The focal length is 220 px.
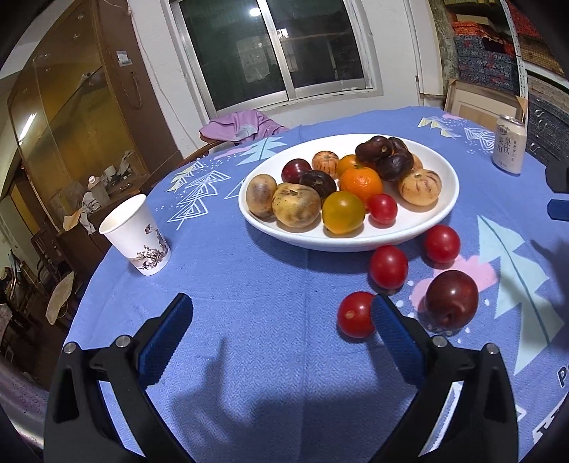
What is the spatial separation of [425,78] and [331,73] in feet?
2.144

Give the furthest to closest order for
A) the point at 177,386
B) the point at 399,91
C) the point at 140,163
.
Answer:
the point at 399,91
the point at 140,163
the point at 177,386

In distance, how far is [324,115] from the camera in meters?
1.189

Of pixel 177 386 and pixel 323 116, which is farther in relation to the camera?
pixel 323 116

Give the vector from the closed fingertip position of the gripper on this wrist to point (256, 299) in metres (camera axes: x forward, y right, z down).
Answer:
(0.045, -0.020, 0.019)

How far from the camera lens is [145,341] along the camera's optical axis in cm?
6.5

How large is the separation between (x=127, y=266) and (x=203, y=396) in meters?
0.231

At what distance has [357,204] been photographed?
0.176m

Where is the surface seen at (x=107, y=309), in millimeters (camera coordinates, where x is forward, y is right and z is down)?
(200, -220, 94)

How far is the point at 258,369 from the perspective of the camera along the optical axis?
0.129 meters

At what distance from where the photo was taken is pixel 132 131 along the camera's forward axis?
809mm

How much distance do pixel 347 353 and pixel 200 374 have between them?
0.352 ft

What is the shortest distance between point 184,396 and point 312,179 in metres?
0.225

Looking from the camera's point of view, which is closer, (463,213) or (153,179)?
(463,213)

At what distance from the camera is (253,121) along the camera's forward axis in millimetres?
952

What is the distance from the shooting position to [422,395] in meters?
0.041

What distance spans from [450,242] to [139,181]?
1.184 meters

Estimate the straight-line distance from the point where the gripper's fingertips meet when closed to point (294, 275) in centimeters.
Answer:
5.5

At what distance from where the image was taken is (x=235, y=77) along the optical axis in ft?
3.755

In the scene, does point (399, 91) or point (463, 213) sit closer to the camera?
point (463, 213)

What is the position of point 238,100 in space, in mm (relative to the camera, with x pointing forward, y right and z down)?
(1250, -283, -895)

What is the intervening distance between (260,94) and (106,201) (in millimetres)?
1151

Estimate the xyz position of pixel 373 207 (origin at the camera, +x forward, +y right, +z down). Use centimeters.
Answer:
(18.3, 8.2, -2.4)

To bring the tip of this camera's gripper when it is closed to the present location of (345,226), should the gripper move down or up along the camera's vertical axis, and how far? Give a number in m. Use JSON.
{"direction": "up", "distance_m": 0.041}

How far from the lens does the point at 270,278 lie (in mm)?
189

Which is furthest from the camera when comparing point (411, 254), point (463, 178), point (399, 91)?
point (399, 91)

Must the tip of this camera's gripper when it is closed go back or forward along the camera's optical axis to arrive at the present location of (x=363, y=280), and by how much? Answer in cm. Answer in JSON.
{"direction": "forward", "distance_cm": 3.1}
